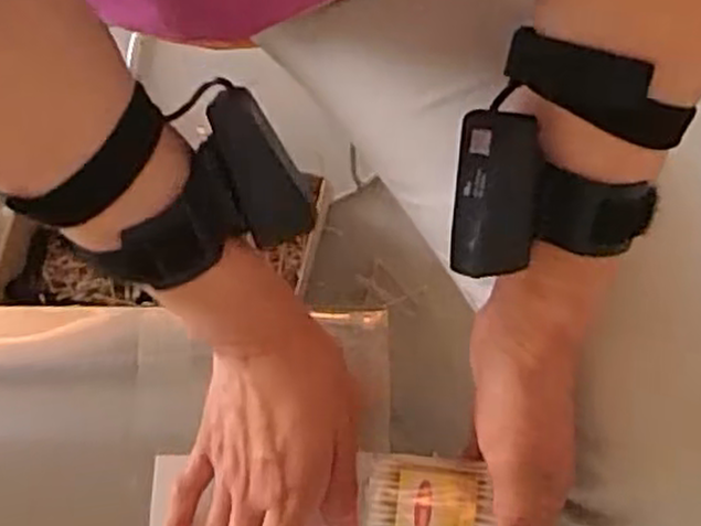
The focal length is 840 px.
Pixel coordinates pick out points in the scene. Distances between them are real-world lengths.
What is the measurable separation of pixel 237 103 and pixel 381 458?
0.213m

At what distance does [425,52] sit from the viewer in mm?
457

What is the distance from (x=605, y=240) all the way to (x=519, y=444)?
0.108 m

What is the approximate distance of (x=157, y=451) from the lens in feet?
1.555

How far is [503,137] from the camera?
35.8 cm

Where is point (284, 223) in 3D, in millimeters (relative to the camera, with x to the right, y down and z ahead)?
(-30, -18, 381)

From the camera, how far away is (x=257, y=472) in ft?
1.386

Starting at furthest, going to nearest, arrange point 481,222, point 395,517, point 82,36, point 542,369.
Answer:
point 395,517 > point 542,369 > point 481,222 > point 82,36

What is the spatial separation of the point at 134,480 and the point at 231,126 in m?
0.218

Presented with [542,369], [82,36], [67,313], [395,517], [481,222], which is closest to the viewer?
[82,36]

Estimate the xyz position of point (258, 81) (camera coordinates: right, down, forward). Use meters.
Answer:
(-0.111, -0.221, 1.014)

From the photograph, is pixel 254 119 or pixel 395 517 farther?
pixel 395 517

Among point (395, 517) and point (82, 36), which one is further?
point (395, 517)

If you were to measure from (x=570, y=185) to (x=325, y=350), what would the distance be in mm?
144

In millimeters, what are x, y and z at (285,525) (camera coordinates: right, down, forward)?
(-33, 131, 421)

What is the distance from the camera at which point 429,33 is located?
45.5 centimetres

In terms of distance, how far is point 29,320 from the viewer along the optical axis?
49.5 centimetres

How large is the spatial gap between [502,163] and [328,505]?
0.200m

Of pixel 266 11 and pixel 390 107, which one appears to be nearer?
pixel 266 11

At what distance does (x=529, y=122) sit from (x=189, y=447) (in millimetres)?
264

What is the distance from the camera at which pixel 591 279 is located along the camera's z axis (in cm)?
39.2

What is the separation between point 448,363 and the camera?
2.990ft

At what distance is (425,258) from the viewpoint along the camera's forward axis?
37.38 inches
